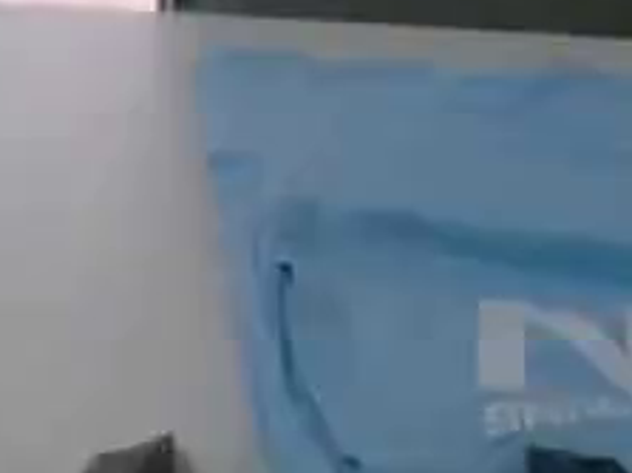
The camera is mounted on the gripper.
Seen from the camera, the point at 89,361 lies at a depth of 25.7 cm.
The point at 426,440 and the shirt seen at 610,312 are 9.9 cm apart.
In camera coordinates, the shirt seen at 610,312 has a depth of 30.7 cm.
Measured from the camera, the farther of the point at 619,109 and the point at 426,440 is the point at 619,109.
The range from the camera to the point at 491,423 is 25.0 cm.
